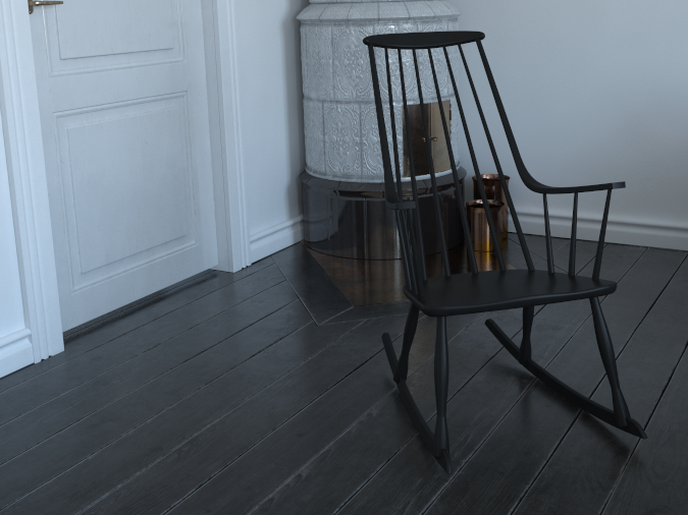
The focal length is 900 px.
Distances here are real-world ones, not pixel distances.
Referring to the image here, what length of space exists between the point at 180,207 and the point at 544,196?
1598 millimetres

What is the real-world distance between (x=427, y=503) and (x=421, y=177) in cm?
198

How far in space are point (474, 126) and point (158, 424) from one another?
2.32 m

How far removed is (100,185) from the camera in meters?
3.16

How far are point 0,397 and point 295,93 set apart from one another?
77.2 inches

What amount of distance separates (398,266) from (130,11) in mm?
1478

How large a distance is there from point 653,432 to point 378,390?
76cm

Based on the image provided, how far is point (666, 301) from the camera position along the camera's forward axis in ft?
10.7

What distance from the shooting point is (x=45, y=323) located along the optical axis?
2931 millimetres

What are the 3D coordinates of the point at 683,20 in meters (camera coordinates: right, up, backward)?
(1.40, 0.98, -3.61)

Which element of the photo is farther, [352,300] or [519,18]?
[519,18]

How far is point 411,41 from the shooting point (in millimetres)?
2703

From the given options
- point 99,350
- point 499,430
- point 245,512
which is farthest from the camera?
point 99,350

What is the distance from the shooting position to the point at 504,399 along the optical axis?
100 inches

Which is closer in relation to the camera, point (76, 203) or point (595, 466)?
point (595, 466)

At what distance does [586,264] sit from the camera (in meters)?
3.73

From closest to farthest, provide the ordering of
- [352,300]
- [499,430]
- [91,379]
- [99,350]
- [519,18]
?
[499,430]
[91,379]
[99,350]
[352,300]
[519,18]

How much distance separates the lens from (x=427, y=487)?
2127 mm

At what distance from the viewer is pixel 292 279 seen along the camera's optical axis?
3.66 m

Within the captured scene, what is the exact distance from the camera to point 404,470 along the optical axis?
220 centimetres

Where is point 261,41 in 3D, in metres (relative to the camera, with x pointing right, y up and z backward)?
(-0.35, 0.93, -3.78)

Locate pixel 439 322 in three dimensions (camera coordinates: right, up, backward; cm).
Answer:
(23, -15, -218)
